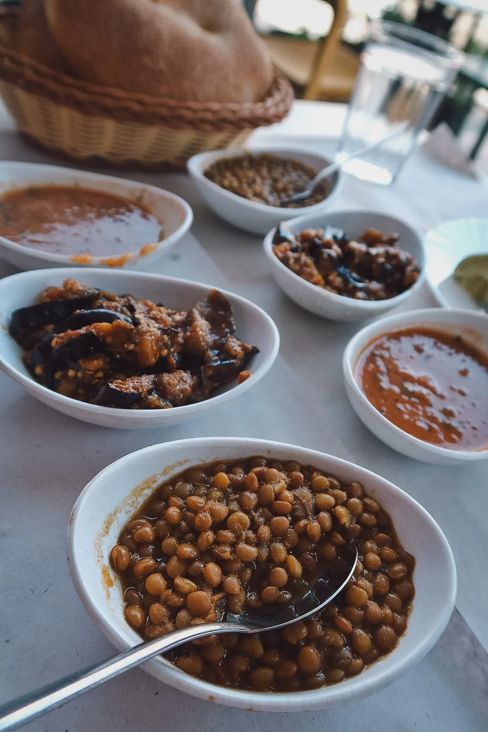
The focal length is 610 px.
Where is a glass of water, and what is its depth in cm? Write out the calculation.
Location: (394, 97)
Edge pixels: (362, 178), (422, 31)
Size in the image = sqrt((422 - 362)^2 + (178 - 31)^2) = 159 px
Real size: about 12.8 cm
Distance from the camera = focal length * real size / size in the image = 610 * 12.8 / 159 = 49.1 cm
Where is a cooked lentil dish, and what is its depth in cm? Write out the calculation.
Location: (261, 569)
Edge pixels: (116, 545), (412, 600)
Size in the image = sqrt((412 - 116)^2 + (600 - 545)^2) = 301 px
Real size: about 11.3 cm
Distance from the camera = focal length * real size / size in the image = 610 * 11.3 / 301 = 22.9 cm
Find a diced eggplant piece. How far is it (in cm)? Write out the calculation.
Location: (47, 313)
Edge pixels: (9, 325), (95, 297)
Size in the image = sqrt((95 - 9)^2 + (325 - 297)^2) = 90 px
Real size: about 4.1 cm
Distance from the camera = focal length * real size / size in the image = 610 * 4.1 / 90 = 27.8 cm
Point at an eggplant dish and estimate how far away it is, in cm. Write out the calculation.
Location: (129, 347)
Edge pixels: (11, 334), (250, 358)
Size in the image = sqrt((250 - 11)^2 + (358 - 334)^2) = 240 px
Real size: about 10.7 cm
Distance from the camera = focal length * real size / size in the image = 610 * 10.7 / 240 = 27.2 cm
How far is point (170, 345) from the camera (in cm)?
27.8
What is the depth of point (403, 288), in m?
0.359
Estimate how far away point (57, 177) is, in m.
0.368
